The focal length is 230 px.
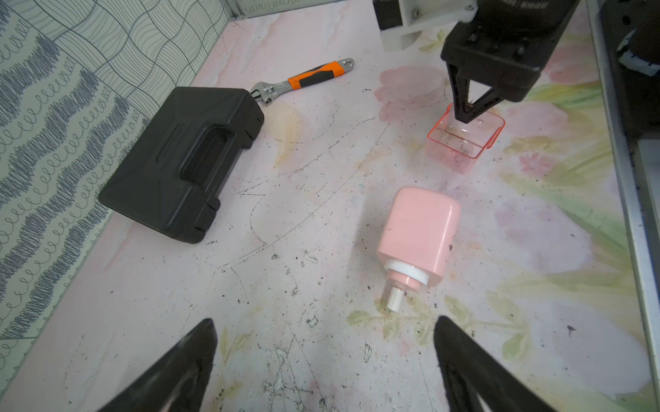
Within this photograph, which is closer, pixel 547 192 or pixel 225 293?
pixel 547 192

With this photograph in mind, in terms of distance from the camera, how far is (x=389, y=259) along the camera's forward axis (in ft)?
0.626

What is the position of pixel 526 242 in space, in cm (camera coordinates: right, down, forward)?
(19.6, 3.9, 22.6)

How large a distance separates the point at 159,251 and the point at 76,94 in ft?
0.992

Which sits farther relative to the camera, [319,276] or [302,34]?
[302,34]

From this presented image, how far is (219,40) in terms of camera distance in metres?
0.591

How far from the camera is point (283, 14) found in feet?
1.792

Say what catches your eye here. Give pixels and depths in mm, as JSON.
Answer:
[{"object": "pink pencil sharpener", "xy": [454, 150], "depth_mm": 285}]

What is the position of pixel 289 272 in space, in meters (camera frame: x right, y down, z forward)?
(-0.044, 0.084, 0.285)

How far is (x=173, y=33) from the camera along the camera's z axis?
0.531 metres

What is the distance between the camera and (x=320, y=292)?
0.871ft

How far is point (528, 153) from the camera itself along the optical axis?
0.845 ft

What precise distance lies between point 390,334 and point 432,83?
31.7 cm

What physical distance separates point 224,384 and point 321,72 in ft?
1.423

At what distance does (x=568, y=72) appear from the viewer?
0.281 m

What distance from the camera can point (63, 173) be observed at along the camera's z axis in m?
0.397

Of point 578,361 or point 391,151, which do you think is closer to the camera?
point 578,361

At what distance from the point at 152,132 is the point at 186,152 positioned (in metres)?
0.106
